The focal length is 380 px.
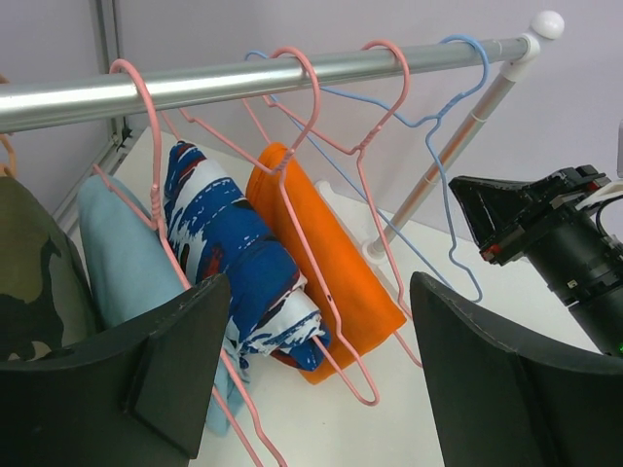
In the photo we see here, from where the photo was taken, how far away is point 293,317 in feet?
1.222

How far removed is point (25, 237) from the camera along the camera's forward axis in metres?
0.294

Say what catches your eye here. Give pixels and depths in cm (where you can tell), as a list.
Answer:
- patterned trousers (224,233): 38.8 cm
- orange trousers (331,263): 41.9 cm
- empty blue hanger (449,105)

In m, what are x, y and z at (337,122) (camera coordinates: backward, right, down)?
(-0.683, 0.037, -0.201)

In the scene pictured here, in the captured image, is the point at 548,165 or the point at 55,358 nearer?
the point at 55,358

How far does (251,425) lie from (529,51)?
1.805ft

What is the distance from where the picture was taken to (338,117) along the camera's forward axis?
0.675m

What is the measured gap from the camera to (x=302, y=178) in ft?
1.472

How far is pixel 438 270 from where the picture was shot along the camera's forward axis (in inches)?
31.27

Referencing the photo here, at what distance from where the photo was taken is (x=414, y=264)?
784mm

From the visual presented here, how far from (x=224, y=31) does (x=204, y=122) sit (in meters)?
0.186

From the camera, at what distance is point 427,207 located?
32.07 inches

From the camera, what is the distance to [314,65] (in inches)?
9.12

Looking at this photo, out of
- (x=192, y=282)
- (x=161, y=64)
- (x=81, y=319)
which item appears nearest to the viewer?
(x=81, y=319)

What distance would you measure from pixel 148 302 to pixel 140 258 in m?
0.044

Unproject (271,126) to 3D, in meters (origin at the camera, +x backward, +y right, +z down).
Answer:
(-0.715, -0.085, -0.202)

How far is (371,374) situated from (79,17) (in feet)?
2.267

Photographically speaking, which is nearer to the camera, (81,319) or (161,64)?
(81,319)
